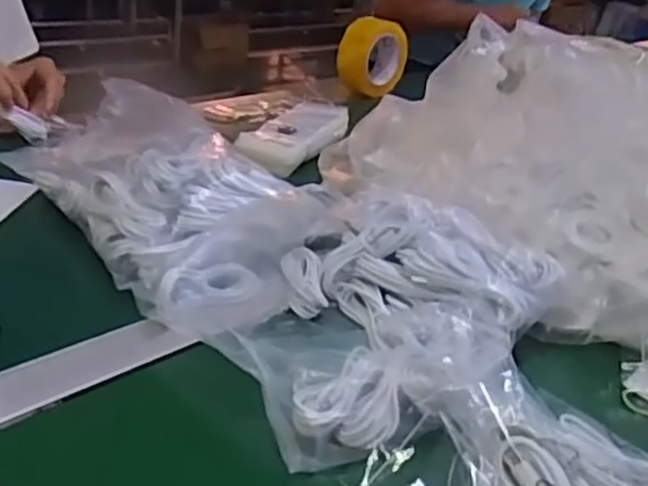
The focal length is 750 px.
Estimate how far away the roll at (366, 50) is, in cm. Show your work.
Edges: (371, 16), (371, 98)
True size ~ 12.9 cm
Size in pixels = 98 - 16 = 82 px
Depth = focal length * true size / size in pixels = 750 * 12.9 / 82 = 118.0 cm
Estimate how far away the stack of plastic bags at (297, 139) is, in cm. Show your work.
Edges: (249, 158), (347, 108)
True size ~ 13.1 cm
Size in pixels = sqrt((347 - 249)**2 + (158 - 108)**2) = 110 px
Depth = focal length * true size / size in pixels = 750 * 13.1 / 110 = 89.3 cm
